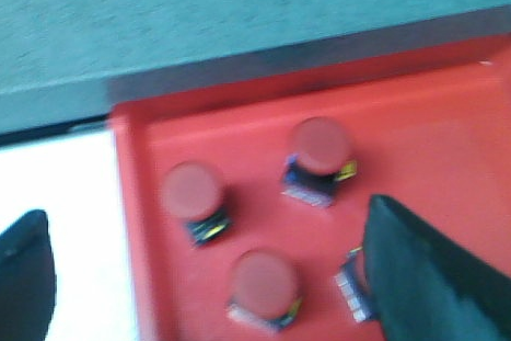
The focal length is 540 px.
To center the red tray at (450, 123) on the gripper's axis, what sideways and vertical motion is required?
18.5 cm to the right, 9.4 cm down.

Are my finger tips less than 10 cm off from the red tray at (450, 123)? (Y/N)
N.

